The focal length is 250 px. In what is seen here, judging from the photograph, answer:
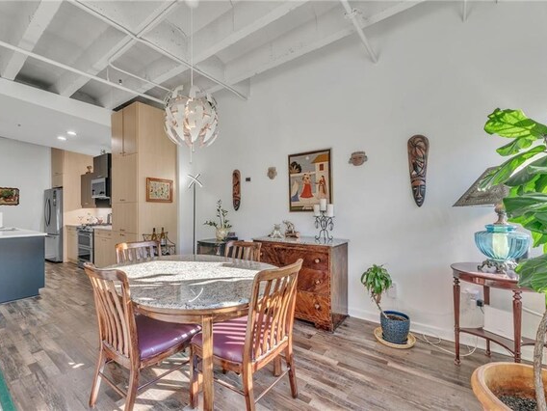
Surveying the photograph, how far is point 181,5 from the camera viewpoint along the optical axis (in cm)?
261

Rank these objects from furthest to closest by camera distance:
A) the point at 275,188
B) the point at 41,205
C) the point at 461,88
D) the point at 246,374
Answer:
the point at 41,205, the point at 275,188, the point at 461,88, the point at 246,374

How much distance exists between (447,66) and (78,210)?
749cm

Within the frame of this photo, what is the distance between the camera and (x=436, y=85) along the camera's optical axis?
99.5 inches

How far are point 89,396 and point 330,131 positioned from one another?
3.30 metres

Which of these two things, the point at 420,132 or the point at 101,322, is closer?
the point at 101,322

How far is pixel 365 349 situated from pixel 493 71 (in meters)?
2.72

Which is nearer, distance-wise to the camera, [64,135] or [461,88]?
[461,88]

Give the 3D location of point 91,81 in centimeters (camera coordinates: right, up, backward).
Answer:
(-293, 199, -399)

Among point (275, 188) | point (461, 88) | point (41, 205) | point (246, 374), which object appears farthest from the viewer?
point (41, 205)

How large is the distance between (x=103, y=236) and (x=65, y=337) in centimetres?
259

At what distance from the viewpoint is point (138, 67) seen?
3.68 metres

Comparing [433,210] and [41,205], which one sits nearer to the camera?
[433,210]

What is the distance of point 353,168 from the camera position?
300 centimetres

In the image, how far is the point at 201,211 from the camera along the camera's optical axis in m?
4.53

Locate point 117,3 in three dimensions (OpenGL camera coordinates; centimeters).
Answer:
(-145, 186, -230)

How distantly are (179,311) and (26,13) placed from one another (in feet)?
10.9

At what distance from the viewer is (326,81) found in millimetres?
3184

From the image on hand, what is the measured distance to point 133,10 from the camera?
2379mm

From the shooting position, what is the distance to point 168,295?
4.62ft

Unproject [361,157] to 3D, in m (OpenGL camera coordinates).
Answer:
(1.01, 0.54, -2.91)

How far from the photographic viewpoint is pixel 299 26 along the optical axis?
2.89 metres

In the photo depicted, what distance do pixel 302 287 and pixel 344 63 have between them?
267 centimetres
